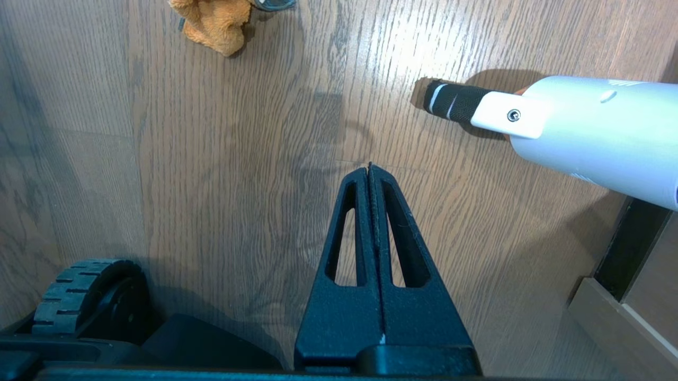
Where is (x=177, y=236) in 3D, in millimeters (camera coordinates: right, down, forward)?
(-218, 67, 469)

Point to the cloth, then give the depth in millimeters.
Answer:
[217,20], 309 millimeters

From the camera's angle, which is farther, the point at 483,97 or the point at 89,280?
the point at 89,280

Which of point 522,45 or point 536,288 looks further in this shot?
point 536,288

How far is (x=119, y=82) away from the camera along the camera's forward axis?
398 mm

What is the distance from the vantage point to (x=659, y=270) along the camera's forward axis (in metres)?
0.386

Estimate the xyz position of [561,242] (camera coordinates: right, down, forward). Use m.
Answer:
(0.306, 0.074, 0.451)

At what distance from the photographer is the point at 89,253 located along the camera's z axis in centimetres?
48.9

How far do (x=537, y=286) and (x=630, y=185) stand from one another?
301mm

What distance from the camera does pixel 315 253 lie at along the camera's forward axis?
0.470 metres

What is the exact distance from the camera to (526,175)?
421 millimetres

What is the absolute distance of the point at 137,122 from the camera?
1.361 ft

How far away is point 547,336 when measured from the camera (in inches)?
19.91

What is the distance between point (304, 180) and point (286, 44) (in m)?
0.159

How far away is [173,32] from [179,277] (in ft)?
1.078

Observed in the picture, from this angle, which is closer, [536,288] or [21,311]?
[536,288]

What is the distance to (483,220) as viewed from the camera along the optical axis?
1.453 ft

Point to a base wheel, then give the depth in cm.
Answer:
(84, 294), 38.0 cm

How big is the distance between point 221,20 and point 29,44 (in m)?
0.257
